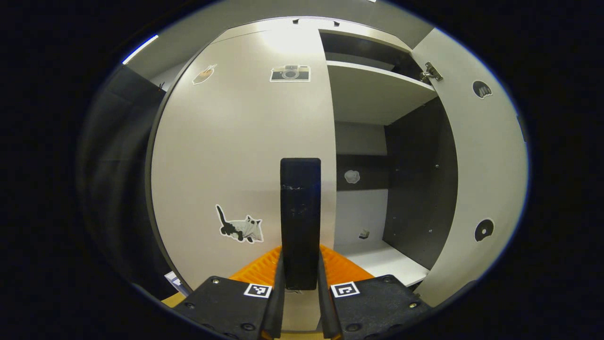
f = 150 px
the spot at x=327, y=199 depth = 154 mm.
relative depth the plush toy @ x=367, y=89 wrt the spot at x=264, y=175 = Plush toy not visible.
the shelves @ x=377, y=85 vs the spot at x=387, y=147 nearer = The shelves @ x=377, y=85.
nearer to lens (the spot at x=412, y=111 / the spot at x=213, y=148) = The spot at x=213, y=148.
